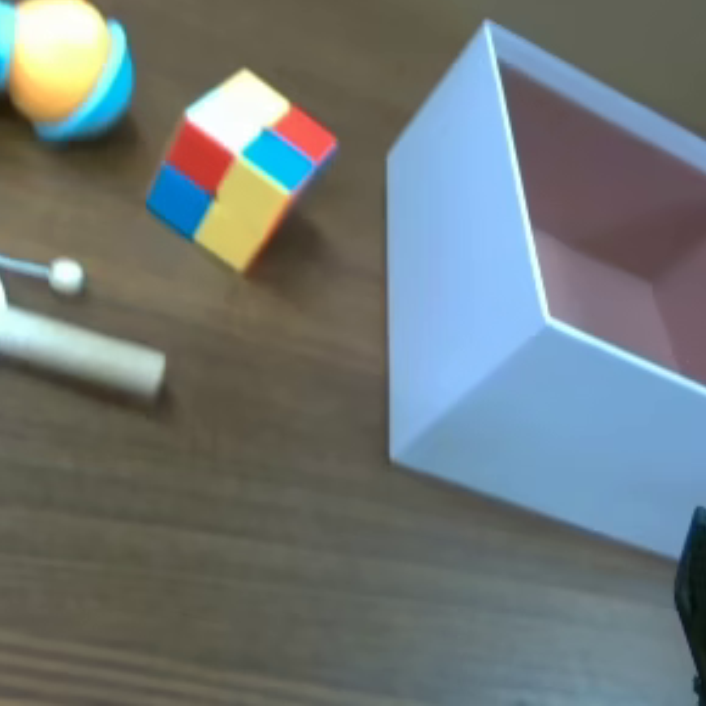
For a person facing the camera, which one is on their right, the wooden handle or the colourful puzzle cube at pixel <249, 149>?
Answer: the wooden handle
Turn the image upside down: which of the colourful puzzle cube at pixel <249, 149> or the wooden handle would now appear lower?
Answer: the colourful puzzle cube
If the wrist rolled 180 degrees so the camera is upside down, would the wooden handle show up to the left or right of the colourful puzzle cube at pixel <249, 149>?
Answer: right
